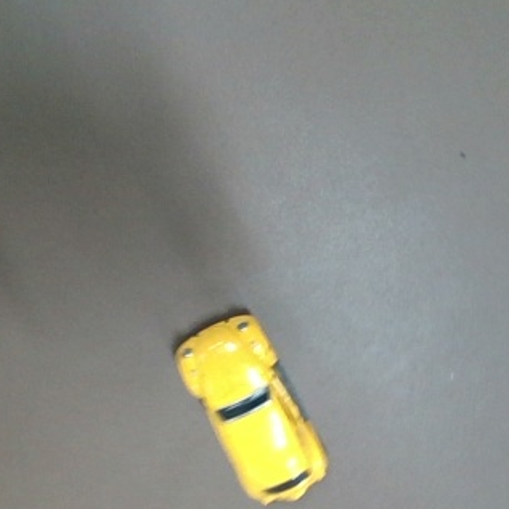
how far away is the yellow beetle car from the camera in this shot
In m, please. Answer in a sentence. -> The camera is 0.295 m from the yellow beetle car.
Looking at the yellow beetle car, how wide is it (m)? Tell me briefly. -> Looks like 0.043 m.
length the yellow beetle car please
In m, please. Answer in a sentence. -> My estimate is 0.099 m.
